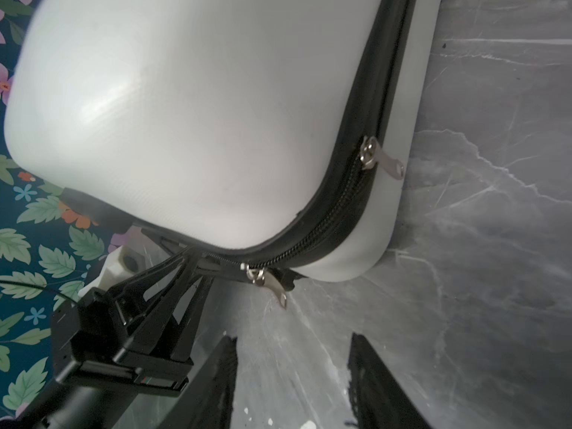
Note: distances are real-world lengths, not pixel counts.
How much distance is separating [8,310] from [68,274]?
9.1 cm

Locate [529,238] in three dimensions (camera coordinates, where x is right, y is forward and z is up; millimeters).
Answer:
(152, 154, -14)

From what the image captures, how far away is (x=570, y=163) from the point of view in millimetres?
155

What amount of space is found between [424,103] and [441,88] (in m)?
0.019

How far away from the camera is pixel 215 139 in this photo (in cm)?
7.6

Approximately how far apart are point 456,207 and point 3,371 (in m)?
0.739

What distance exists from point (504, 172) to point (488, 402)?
0.137 m

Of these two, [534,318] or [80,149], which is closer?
[80,149]

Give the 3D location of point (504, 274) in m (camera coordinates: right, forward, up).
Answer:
(0.136, 0.155, -0.035)

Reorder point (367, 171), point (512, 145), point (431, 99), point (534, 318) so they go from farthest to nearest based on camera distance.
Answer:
point (431, 99) → point (512, 145) → point (534, 318) → point (367, 171)

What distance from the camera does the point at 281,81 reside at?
7.7 centimetres

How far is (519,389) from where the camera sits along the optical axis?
136 millimetres

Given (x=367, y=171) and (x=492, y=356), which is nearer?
(x=367, y=171)

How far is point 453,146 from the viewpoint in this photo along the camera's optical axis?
20.2 centimetres

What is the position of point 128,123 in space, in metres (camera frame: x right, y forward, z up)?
(-0.044, 0.071, 0.024)

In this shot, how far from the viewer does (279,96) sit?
7.8 centimetres

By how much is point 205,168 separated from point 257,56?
3.5 centimetres

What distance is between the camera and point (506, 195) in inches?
6.65

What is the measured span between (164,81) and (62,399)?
0.221 meters

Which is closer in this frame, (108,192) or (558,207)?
(108,192)

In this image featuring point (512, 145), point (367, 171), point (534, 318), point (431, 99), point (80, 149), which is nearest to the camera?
point (80, 149)

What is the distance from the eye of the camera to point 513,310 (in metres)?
0.148

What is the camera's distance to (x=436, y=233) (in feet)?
0.611
